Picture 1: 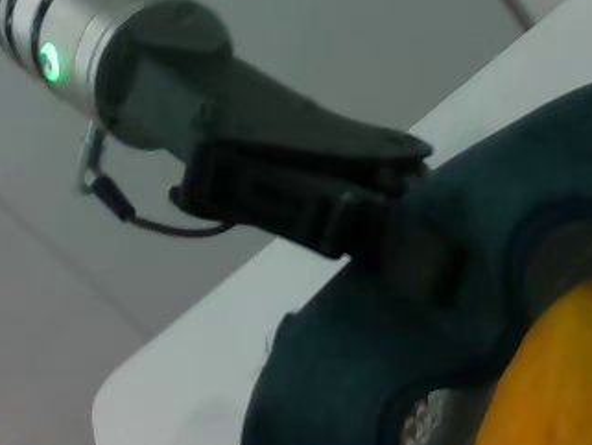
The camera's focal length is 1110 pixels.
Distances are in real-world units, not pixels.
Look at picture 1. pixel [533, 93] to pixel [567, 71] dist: 2.6 cm.
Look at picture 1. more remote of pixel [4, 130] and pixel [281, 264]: Pixel [4, 130].
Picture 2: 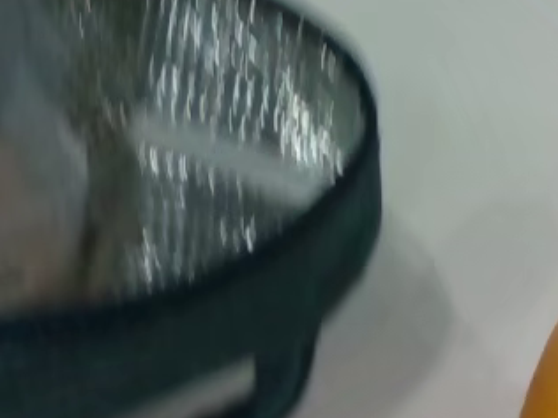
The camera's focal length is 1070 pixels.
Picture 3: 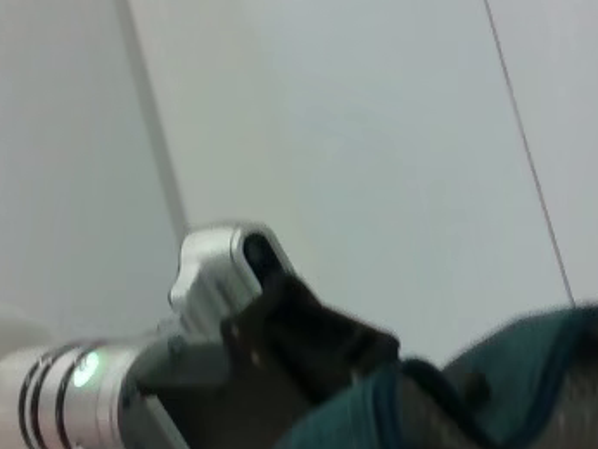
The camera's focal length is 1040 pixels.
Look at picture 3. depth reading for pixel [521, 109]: 70.5 cm.
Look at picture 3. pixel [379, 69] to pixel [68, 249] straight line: 64.0 cm.
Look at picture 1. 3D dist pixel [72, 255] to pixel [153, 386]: 78.4 cm.
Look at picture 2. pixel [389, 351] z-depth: 36.6 cm.
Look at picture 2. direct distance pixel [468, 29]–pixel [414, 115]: 6.0 cm.
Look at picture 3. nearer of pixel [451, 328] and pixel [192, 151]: Pixel [451, 328].
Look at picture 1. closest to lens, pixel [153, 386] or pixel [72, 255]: Pixel [153, 386].
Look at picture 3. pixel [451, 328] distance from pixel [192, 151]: 51.2 cm.
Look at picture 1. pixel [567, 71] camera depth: 71.8 cm.
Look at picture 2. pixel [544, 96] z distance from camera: 44.1 cm.
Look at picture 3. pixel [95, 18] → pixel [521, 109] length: 83.6 cm.
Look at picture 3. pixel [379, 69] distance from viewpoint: 84.4 cm.
